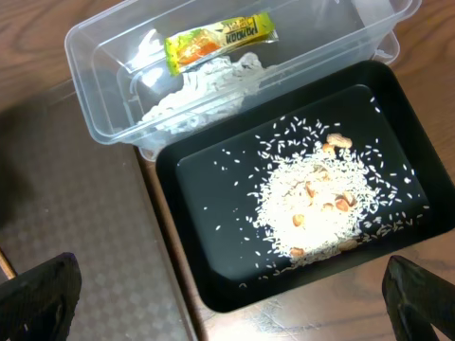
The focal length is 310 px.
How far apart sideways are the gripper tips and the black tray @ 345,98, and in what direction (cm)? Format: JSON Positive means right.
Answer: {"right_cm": 13.5}
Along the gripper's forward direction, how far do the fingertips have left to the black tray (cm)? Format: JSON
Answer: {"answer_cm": 28.7}
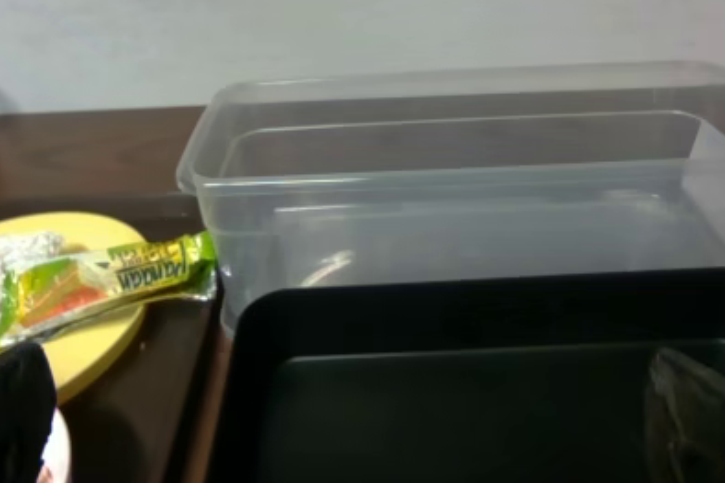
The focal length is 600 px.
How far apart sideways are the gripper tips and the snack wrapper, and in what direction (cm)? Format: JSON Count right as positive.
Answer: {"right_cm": -14.7}
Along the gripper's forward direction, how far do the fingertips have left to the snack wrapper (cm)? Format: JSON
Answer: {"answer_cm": 20.8}
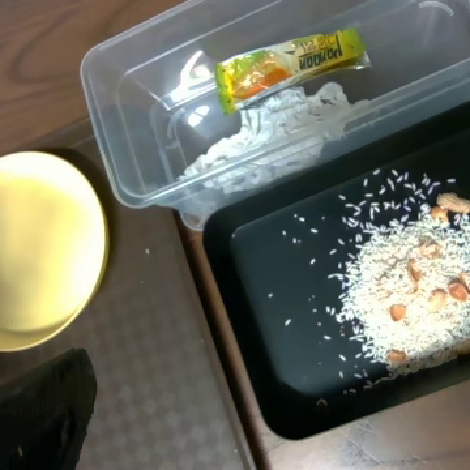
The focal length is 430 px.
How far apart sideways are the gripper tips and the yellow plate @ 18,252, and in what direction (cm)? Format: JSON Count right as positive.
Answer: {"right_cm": -27.5}
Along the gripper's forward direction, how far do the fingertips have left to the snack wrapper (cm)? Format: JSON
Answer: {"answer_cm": 31.9}
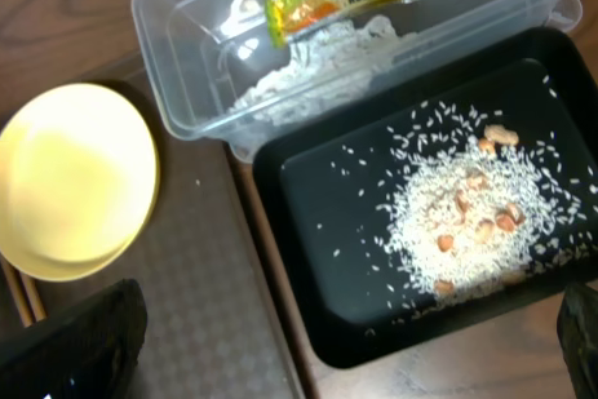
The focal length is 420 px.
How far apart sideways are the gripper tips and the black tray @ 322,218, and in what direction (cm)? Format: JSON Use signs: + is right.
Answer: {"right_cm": -2.3}
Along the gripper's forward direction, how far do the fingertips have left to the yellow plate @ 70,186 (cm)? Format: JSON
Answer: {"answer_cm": 29.1}
